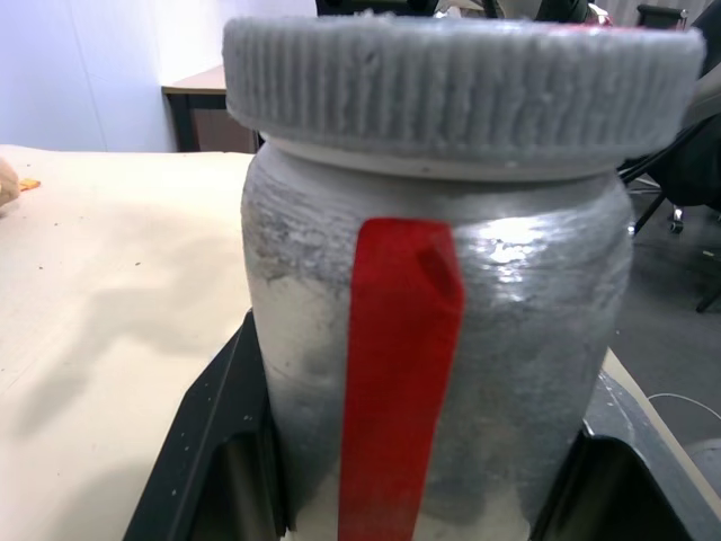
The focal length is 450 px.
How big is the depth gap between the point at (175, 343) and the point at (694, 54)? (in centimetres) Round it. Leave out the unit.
26

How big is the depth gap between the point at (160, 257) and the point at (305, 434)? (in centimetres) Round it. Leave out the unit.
35

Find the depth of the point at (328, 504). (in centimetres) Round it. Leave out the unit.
6

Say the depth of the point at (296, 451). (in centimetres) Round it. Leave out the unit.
6

